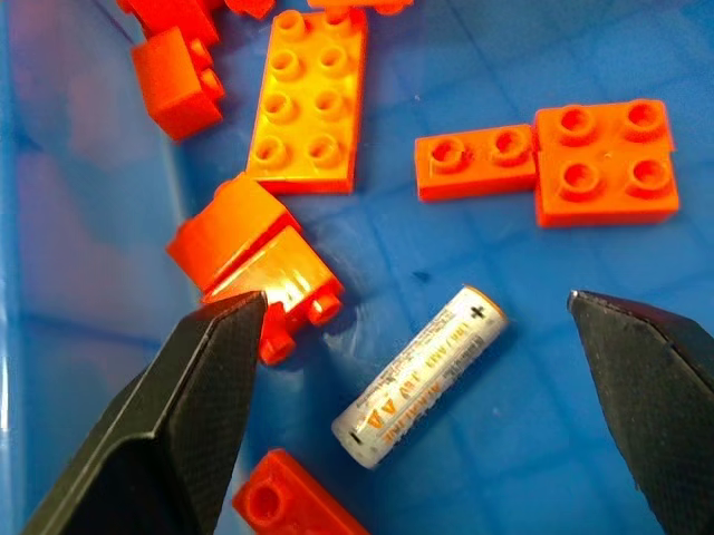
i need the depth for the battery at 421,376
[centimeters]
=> Measured from the camera, the battery at 421,376 is 10.5 cm away.
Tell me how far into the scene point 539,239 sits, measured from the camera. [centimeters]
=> The depth of point 539,239 is 12.1 cm.
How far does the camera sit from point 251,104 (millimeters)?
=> The camera sees point 251,104 at a depth of 153 mm.
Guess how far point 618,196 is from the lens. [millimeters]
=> Point 618,196 appears at a camera distance of 112 mm.
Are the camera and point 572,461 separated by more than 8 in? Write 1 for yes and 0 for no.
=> 0
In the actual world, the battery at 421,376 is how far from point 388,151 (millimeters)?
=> The real-world distance between the battery at 421,376 and point 388,151 is approximately 70 mm.
